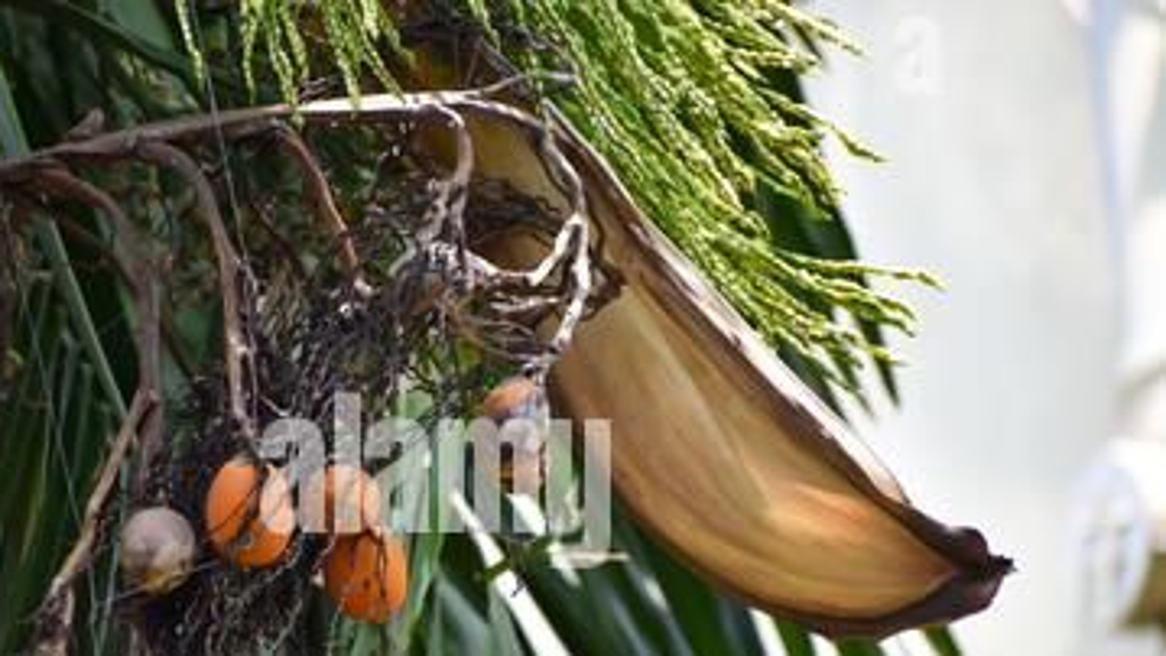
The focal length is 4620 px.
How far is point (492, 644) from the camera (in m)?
2.93
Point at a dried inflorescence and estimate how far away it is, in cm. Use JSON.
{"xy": [258, 621], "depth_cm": 211.7}
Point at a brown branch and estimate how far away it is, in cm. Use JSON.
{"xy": [79, 563], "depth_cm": 207.2}
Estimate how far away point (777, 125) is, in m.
2.30
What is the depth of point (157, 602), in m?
2.09
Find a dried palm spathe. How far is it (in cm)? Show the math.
Pixel: (738, 436)
Endpoints: (472, 118), (914, 625)
Size in the image = √((914 - 472)² + (625 - 118)²) = 673 px
Real size ≈ 31.8 cm
Distance = focal length · real size / size in the image = 4620 · 31.8 / 673 = 218.3 cm
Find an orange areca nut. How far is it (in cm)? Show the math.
Pixel: (248, 511)
Endpoints: (245, 459), (254, 563)
Size in the image = √((254 - 245)² + (563 - 459)²) = 104 px
Real size ≈ 4.6 cm
Distance = focal length · real size / size in the image = 4620 · 4.6 / 104 = 204.3 cm
